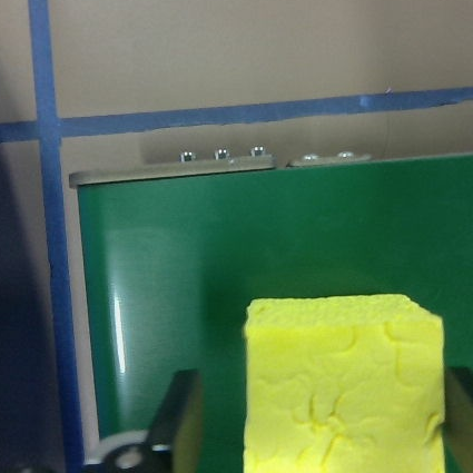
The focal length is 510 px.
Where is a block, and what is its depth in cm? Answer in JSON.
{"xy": [345, 370], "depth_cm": 14.4}
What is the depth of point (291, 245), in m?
0.203
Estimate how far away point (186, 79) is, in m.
0.271
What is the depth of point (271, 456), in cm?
14.3
